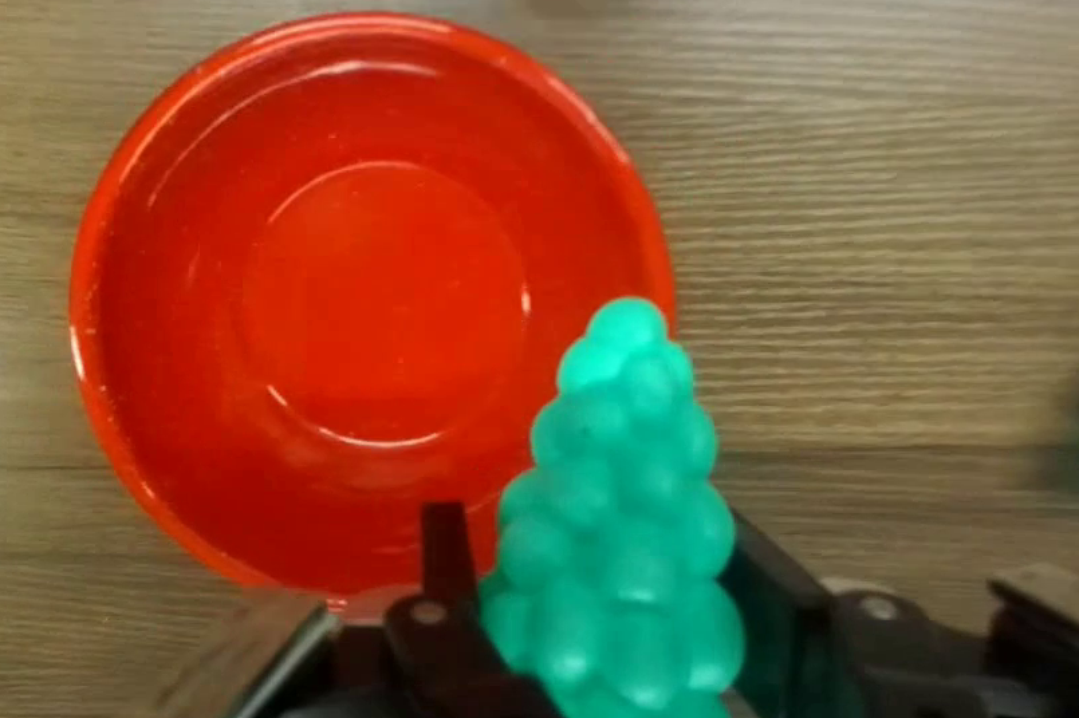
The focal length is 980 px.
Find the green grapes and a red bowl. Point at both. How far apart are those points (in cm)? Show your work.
Green grapes: pixel (622, 555), depth ≈ 14.7 cm
Red bowl: pixel (374, 285), depth ≈ 30.9 cm
Difference across the image ≈ 8.3 cm
Depth difference = 30.9 − 14.7 = 16.2 cm
Straight-line distance = √(difference across the image² + depth difference²) = √(8.3² + 16.2²) = 18.2 cm
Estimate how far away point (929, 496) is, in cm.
32.1
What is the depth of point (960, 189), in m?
0.292
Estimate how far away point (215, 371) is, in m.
0.297
